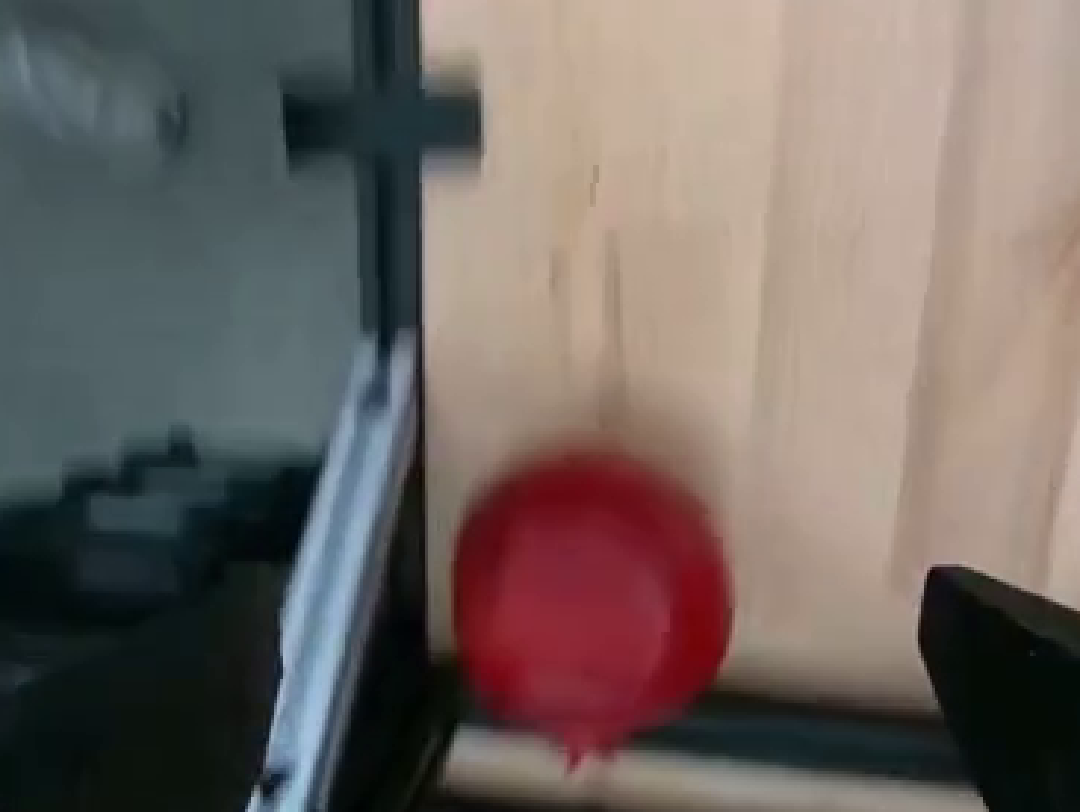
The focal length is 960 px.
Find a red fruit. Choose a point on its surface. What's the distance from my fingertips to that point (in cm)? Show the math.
Where the fingertips would meet: pixel (617, 597), depth ≈ 10.9 cm
Red fruit: pixel (588, 559), depth ≈ 24.2 cm
Forward = object depth - fingertip depth = 24.2 - 10.9 = 13.3 cm
Right of the fingertips ≈ 0.6 cm
Down from the fingertips ≈ 1.3 cm
Straight-line distance = sqrt(forward^2 + right^2 + down^2) = sqrt(13.3^2 + 0.6^2 + 1.3^2) = 13.4 cm
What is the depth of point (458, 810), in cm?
33.2
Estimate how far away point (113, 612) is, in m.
0.337
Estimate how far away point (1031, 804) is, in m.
0.088
